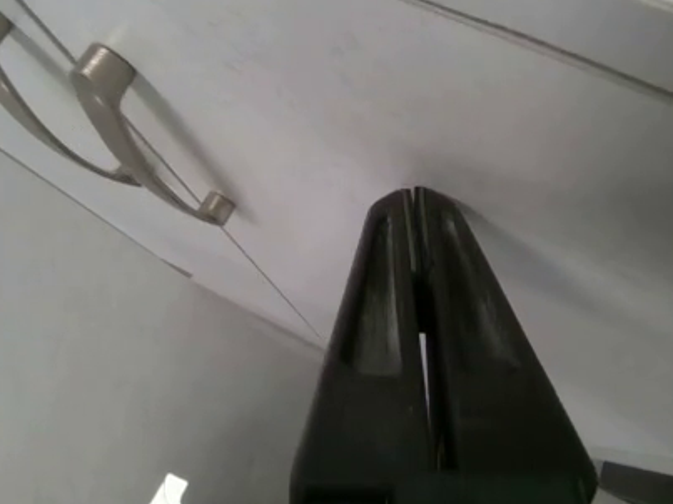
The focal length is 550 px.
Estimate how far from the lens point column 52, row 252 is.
Roughly 103.7 centimeters.
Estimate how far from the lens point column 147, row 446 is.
Roughly 92.9 centimeters.
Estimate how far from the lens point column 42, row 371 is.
Roughly 99.1 centimeters.
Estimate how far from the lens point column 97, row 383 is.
Roughly 96.6 centimeters.
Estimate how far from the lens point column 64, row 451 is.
Roughly 95.7 centimeters.
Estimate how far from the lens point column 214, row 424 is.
Roughly 91.3 centimeters.
